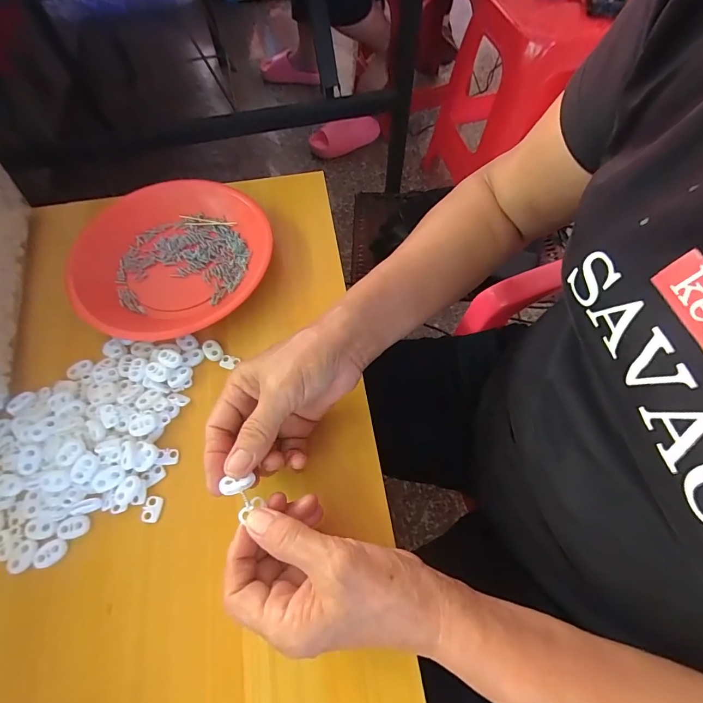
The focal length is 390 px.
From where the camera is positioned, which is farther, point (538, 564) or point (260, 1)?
point (260, 1)

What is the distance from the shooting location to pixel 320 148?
121.8 cm

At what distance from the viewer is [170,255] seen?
1.330 feet

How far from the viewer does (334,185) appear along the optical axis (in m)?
1.20

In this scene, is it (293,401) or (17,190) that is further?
(17,190)

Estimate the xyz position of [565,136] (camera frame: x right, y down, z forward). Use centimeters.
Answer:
(14.5, -14.6, 26.2)

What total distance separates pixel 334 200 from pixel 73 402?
1.01 meters

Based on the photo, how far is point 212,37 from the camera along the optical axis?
56.36 inches

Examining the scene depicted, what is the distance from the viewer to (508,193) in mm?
325

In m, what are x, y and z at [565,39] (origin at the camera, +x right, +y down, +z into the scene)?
(0.401, -0.585, 0.724)

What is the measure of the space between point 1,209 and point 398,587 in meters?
0.48

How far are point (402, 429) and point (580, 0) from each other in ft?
3.08

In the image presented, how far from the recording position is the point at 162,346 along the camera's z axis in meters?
0.35

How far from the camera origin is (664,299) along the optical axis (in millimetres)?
177

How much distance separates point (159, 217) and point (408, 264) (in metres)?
0.29

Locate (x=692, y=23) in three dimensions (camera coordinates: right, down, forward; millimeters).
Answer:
(148, -142, 168)

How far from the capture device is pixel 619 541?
0.792ft

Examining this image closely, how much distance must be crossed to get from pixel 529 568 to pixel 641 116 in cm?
36.1

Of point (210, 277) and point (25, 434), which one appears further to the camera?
point (210, 277)

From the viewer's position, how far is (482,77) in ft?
4.64

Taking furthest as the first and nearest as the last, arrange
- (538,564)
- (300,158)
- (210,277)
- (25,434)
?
(300,158) > (210,277) > (538,564) > (25,434)

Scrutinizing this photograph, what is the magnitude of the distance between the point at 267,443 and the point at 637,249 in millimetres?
234

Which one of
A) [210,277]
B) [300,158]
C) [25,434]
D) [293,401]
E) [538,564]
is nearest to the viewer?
[293,401]
